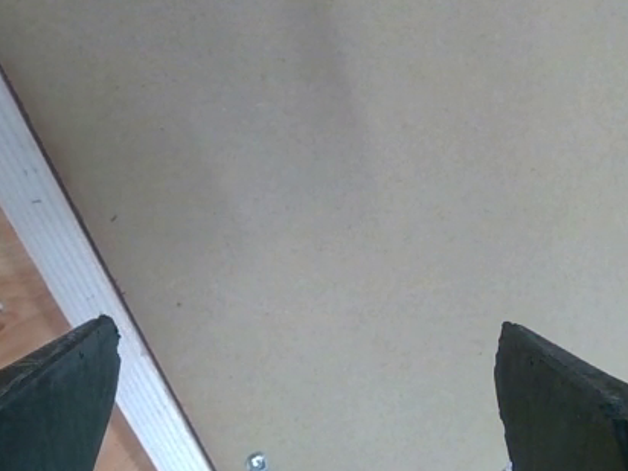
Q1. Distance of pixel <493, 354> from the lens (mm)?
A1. around 303 millimeters

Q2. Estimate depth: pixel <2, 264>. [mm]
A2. around 192 millimeters

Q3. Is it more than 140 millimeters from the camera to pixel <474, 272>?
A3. yes

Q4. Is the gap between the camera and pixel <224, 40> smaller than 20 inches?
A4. yes

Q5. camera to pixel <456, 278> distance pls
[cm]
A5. around 27.7 centimeters

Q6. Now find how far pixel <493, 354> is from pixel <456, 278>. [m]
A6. around 0.051 meters

